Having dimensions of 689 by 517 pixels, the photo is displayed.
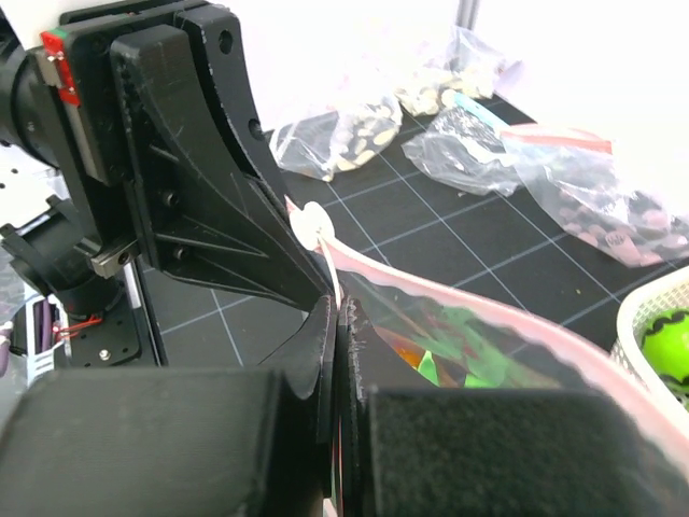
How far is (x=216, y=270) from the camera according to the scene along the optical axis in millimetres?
189

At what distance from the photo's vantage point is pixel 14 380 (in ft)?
0.109

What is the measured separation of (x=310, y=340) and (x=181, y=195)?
97 mm

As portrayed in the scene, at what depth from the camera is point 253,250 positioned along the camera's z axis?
0.173 meters

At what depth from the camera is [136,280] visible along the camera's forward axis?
1.743 ft

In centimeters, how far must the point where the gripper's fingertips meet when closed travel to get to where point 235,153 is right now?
7.1

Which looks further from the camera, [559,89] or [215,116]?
[559,89]

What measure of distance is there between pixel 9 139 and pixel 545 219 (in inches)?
23.61

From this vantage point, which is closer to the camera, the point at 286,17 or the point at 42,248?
the point at 42,248

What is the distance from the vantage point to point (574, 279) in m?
0.529

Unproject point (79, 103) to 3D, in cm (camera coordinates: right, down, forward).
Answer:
(-8.0, -4.6, 12.4)

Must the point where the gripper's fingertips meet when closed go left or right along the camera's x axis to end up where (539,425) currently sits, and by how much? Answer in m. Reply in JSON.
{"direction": "right", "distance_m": 0.017}

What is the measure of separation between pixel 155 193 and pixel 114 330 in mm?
390

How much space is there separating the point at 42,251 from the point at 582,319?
578 millimetres

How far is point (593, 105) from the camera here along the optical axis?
67.5 cm

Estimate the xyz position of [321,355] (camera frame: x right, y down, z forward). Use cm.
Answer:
(-0.5, 2.1, 9.2)

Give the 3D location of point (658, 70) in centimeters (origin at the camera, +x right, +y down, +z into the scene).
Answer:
(43.0, -25.8, 57.5)

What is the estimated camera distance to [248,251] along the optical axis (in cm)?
17.3

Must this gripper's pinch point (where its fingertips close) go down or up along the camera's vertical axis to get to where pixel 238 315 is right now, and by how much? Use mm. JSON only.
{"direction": "down", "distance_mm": 50}

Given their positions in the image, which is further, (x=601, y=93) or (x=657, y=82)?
(x=601, y=93)

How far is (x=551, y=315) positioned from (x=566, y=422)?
1.709 feet

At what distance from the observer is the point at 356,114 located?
0.696 meters

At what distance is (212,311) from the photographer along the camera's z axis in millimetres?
506

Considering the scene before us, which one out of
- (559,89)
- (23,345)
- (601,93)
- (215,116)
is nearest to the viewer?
(215,116)

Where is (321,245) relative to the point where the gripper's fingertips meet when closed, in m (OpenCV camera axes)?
(-0.006, -0.023, 0.007)

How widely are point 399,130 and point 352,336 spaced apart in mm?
677

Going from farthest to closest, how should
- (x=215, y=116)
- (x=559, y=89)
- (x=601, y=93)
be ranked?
1. (x=559, y=89)
2. (x=601, y=93)
3. (x=215, y=116)
